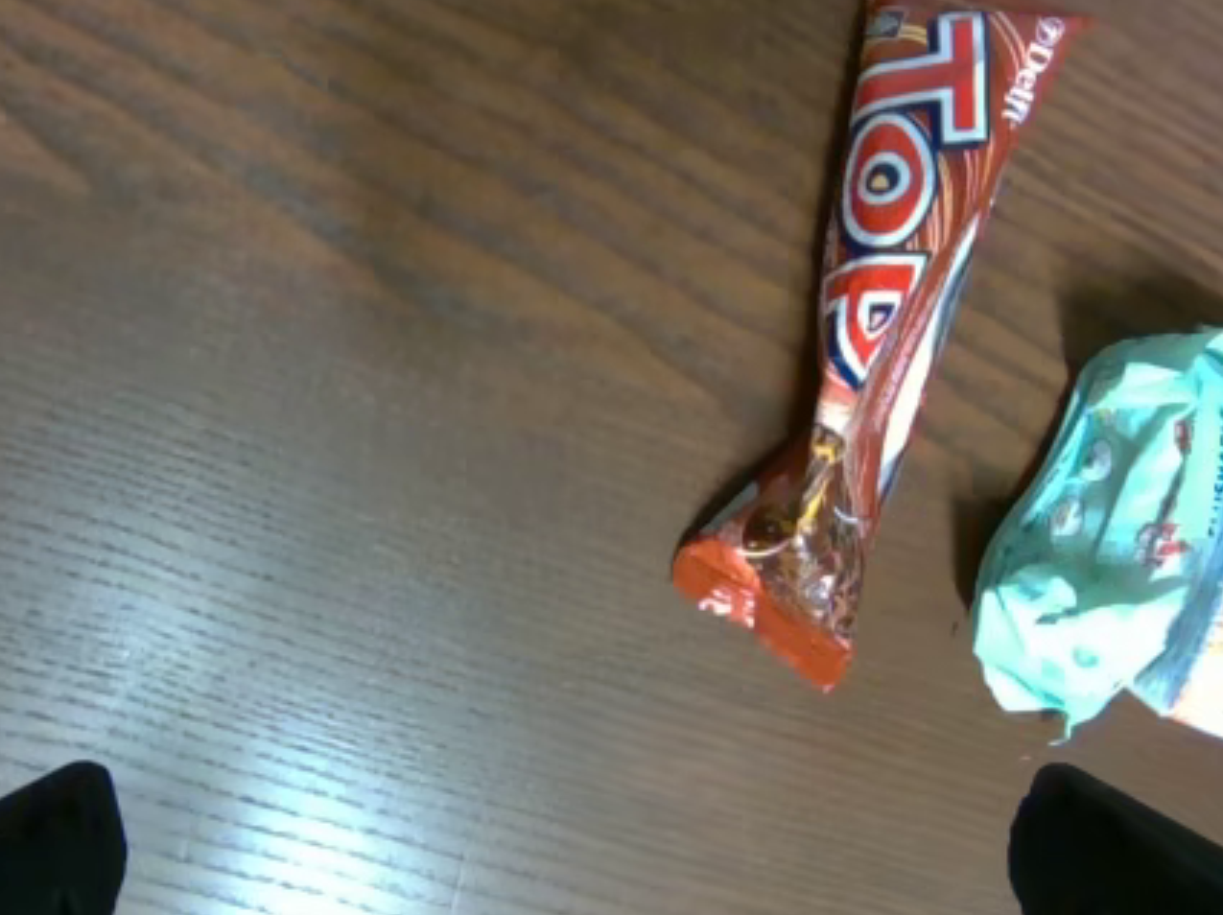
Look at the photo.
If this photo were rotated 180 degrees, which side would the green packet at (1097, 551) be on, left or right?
Left.
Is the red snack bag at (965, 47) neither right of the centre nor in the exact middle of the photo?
No.
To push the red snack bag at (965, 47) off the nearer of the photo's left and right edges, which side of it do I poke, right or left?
Left.
